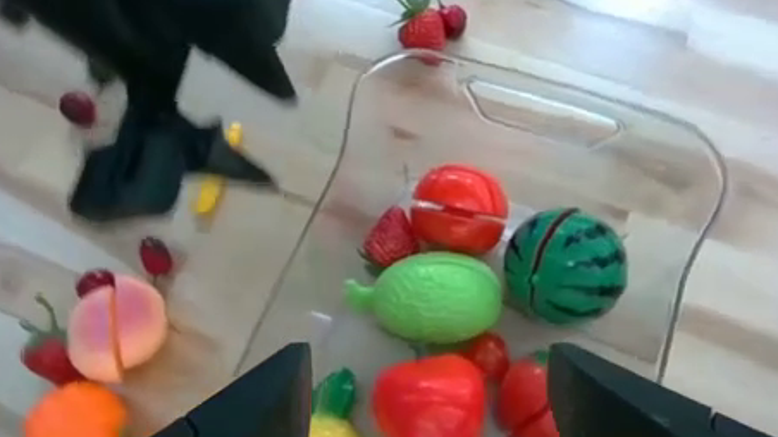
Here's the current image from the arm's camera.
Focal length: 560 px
How far ahead of the fingertips, along the approach axis, is the green fruit?
about 16.4 cm
Camera-to-watermelon range?
about 26.4 cm
The tomato — how far ahead of the fingertips along the approach axis?
about 19.5 cm
How much lateral travel brings the tool tip in line with the watermelon?
right 7.1 cm
right of the claw: the tomato? Write 1 for yes and 0 for no.
1
